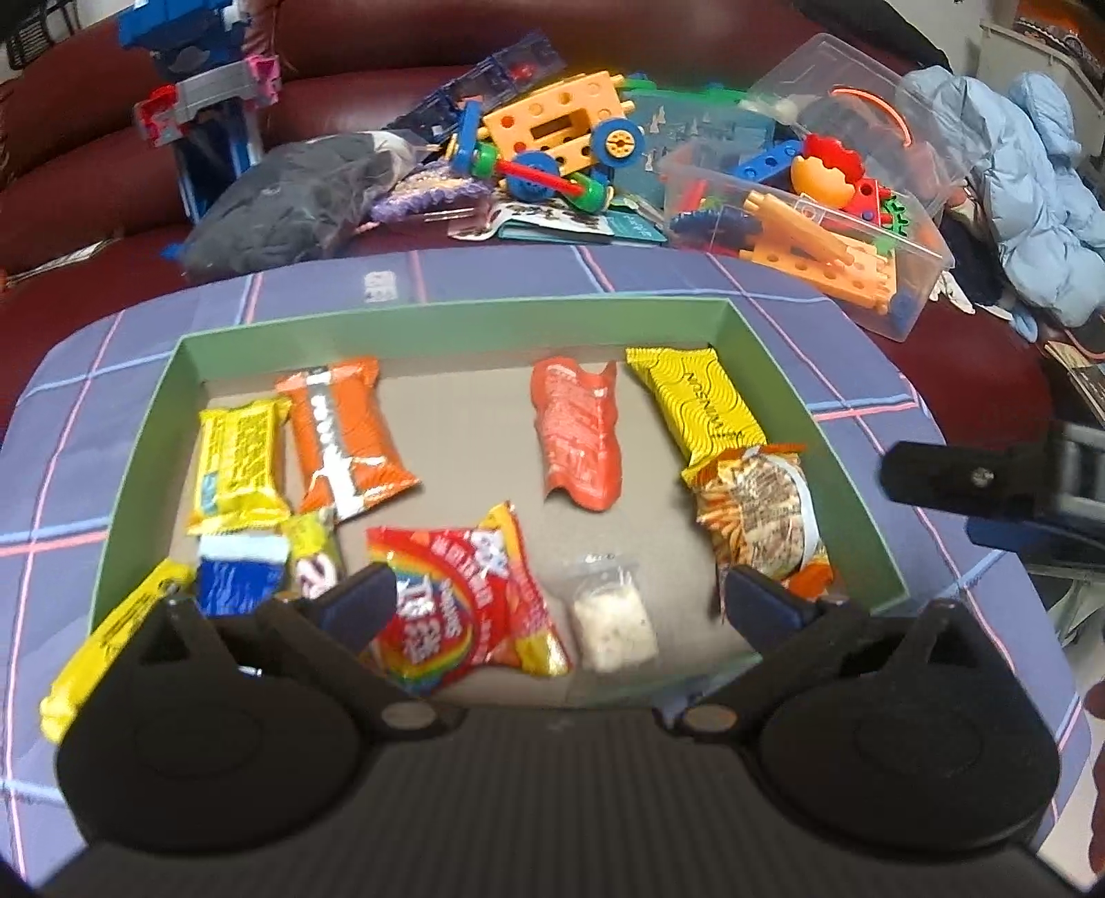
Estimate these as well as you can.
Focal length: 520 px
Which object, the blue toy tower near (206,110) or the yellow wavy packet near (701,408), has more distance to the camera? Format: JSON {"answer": "blue toy tower"}
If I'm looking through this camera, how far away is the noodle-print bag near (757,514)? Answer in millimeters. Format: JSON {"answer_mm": 237}
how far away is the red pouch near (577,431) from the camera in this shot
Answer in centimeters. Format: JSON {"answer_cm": 29.2}
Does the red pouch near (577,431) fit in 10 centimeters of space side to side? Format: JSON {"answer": true}
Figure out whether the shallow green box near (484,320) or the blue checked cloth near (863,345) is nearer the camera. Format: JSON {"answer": "shallow green box"}
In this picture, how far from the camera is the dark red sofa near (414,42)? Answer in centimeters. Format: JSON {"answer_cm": 62.4}
